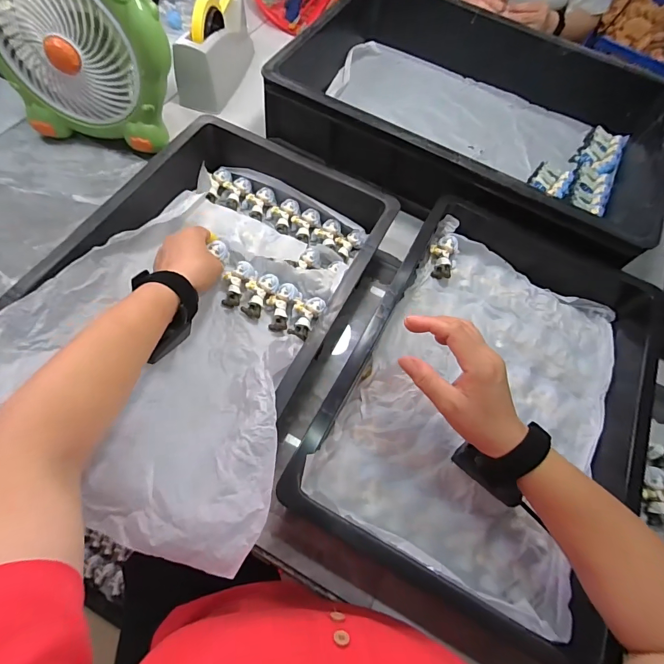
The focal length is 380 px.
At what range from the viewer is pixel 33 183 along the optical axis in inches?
22.38

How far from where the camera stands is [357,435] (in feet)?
1.388

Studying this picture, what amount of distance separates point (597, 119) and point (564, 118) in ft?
0.172

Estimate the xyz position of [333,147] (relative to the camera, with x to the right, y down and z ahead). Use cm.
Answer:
(0.2, -29.1, 60.8)

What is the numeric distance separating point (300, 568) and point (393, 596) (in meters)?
0.097

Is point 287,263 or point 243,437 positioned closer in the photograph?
point 243,437

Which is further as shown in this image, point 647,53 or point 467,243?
point 647,53

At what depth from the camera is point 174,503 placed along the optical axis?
304 mm

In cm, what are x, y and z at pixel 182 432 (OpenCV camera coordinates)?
(-14.8, 9.9, 37.1)

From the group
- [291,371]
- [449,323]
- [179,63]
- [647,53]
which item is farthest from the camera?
[647,53]

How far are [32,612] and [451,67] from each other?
37.16 inches

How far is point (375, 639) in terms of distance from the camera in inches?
10.79

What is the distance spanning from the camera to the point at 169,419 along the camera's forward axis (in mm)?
381

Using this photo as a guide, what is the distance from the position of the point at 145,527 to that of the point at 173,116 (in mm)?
627

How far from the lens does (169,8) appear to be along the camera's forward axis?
0.742m

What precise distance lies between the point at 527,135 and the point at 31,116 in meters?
0.827

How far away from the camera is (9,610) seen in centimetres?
18.0

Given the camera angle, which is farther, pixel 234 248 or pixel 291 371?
pixel 234 248

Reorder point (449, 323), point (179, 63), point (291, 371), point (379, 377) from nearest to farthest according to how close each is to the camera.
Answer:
point (449, 323) → point (291, 371) → point (379, 377) → point (179, 63)

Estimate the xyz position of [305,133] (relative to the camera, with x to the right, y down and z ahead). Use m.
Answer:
(-0.043, -0.319, 0.617)

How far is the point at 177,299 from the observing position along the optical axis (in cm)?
36.6

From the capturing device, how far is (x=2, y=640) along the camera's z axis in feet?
0.564

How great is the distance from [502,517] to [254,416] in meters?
0.275
